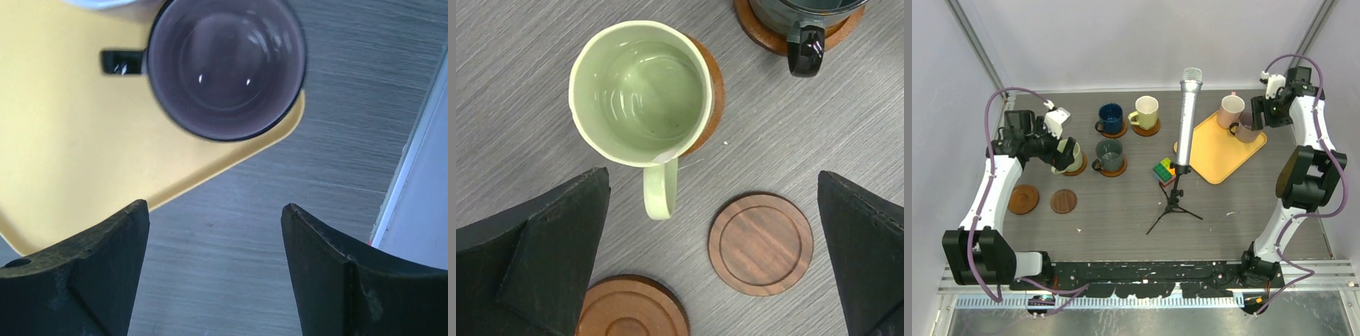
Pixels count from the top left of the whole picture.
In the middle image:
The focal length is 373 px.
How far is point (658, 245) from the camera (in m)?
0.325
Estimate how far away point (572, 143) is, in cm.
32.4
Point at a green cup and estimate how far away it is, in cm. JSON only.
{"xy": [640, 91], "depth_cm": 30.7}
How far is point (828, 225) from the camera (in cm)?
13.3
